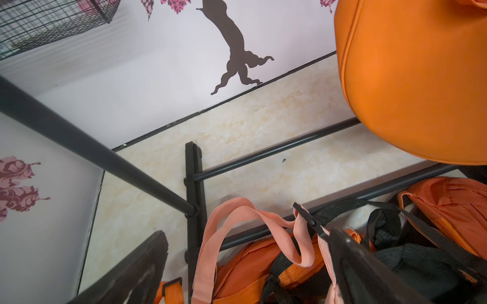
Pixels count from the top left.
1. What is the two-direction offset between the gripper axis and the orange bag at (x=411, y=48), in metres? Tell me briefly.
Shift 0.20 m right and 0.09 m up.
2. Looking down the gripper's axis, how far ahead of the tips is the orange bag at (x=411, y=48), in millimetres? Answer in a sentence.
Along where the gripper points, the separation between its tips and the orange bag at (x=411, y=48) is 166 mm.
